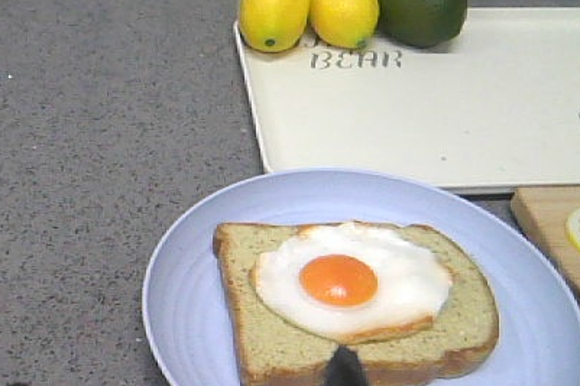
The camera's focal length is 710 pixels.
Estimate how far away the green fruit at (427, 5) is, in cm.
57.6
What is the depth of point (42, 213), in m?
0.462
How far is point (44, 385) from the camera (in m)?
0.364
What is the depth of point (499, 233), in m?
0.411
